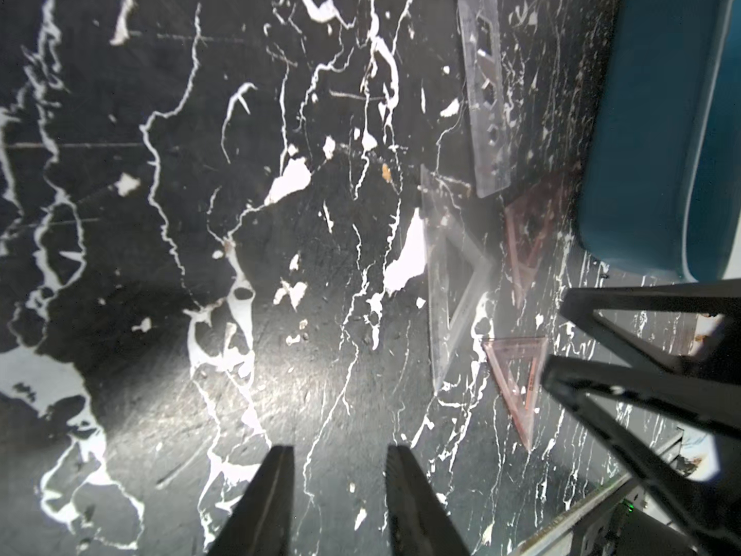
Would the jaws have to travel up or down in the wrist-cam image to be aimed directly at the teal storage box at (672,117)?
Up, in its own frame.
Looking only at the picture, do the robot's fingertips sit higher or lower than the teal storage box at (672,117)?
In the picture, the robot's fingertips appear lower than the teal storage box at (672,117).
